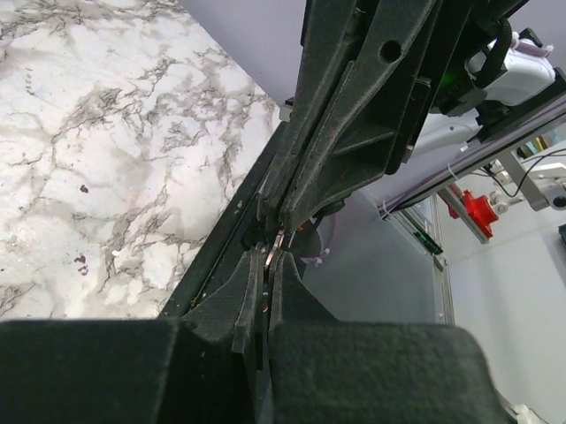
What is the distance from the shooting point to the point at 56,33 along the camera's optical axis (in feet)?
1.401

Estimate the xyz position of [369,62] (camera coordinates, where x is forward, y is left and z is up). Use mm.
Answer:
(137, -33, 61)

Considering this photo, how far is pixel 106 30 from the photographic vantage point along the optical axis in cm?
48.9

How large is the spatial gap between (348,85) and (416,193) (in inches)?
27.27

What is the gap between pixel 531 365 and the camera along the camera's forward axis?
188.8 cm

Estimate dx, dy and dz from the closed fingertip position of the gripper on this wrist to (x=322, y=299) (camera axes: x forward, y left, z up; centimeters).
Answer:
(39.1, -6.3, -11.1)

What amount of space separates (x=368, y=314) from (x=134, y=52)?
22.14 inches

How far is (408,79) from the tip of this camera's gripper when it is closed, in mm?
101

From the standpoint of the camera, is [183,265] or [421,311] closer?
[183,265]

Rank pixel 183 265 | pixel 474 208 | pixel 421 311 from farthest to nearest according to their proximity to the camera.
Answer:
pixel 474 208 > pixel 421 311 > pixel 183 265

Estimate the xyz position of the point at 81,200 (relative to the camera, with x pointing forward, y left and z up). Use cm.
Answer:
(35.4, 21.0, 1.6)

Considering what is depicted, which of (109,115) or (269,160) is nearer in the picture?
(109,115)

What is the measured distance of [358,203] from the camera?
774 millimetres

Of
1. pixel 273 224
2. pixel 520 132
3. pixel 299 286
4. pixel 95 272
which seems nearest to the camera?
pixel 299 286

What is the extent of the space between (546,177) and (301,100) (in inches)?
31.74

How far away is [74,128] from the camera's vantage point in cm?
38.6

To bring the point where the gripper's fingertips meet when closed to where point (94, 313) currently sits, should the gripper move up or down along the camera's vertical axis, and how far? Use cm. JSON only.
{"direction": "down", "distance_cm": 7.1}

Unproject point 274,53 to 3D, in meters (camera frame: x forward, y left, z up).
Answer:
(0.697, 0.023, 0.329)

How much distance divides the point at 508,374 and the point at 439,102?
7.330 feet

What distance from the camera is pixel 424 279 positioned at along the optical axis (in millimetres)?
832

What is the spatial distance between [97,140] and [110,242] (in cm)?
12.9

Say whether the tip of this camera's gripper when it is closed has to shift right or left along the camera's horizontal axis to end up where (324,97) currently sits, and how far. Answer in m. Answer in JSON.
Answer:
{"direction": "right", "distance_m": 0.022}

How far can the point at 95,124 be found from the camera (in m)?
0.408

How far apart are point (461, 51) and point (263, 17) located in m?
0.521

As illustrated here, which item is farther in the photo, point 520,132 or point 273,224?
point 520,132

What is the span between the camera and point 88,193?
0.363 meters

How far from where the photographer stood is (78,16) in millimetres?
465
